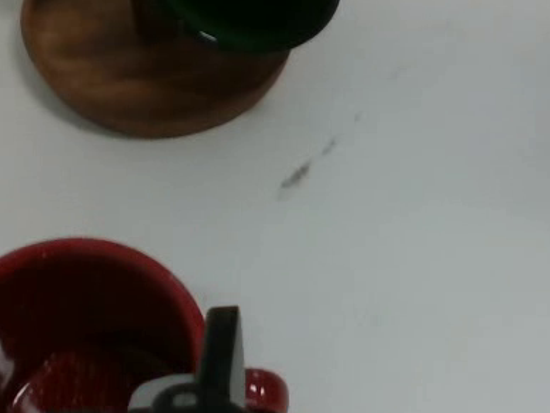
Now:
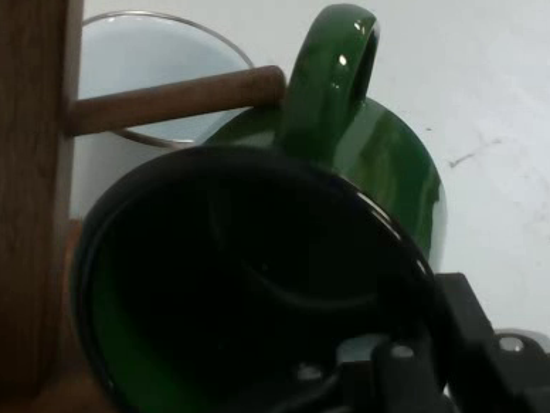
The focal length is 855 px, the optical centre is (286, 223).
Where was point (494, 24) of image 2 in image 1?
out of view
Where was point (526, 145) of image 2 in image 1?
out of view
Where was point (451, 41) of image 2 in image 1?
out of view
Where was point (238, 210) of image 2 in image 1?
out of view
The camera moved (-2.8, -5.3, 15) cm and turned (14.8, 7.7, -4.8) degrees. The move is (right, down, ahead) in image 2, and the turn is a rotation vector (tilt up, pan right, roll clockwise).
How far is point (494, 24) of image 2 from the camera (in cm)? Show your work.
Match in image 1: out of view, so can't triangulate
Depth ≈ 58.8 cm
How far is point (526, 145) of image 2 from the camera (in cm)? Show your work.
Match in image 1: out of view, so can't triangulate
Depth ≈ 50.4 cm
